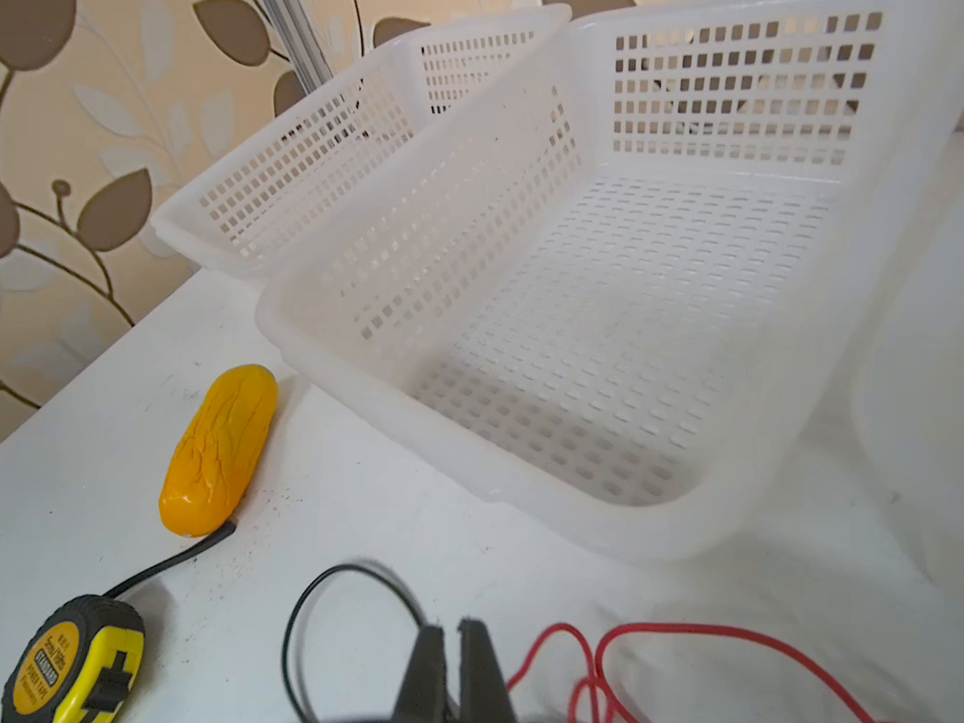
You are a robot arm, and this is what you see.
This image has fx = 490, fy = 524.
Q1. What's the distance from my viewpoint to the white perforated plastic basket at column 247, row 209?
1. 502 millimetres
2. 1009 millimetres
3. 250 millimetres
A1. 1. 502 millimetres

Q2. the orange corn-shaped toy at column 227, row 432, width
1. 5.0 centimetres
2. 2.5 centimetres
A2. 1. 5.0 centimetres

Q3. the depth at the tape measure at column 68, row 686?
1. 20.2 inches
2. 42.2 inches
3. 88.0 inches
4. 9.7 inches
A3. 4. 9.7 inches

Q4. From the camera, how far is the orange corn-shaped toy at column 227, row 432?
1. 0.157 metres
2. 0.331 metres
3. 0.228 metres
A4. 2. 0.331 metres

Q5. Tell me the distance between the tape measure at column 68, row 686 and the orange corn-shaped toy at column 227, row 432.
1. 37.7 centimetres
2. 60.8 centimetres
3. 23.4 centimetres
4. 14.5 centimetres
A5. 4. 14.5 centimetres

